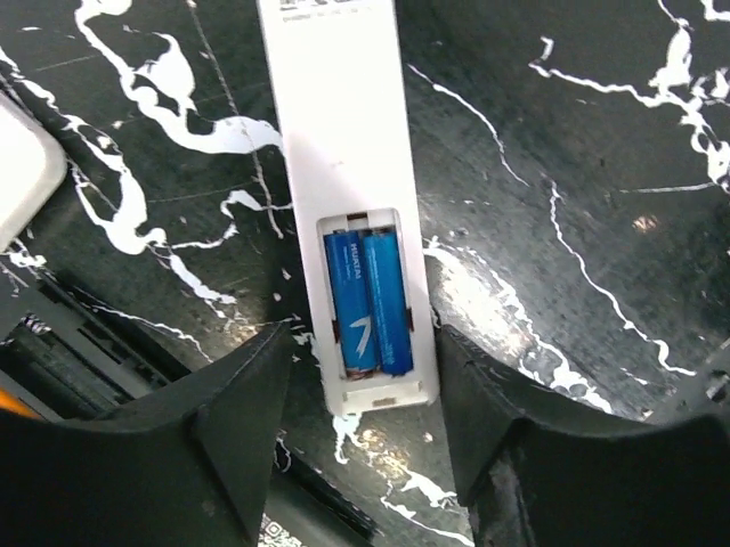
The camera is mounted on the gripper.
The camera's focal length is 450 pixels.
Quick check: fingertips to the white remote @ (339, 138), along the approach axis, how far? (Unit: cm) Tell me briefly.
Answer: Close to 2.6 centimeters.
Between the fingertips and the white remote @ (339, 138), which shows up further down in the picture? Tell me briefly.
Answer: In the picture, the fingertips appear further down.
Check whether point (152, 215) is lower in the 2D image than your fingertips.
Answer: No.
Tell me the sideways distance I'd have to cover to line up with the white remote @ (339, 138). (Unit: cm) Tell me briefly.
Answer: Around 0.6 centimeters to the left.
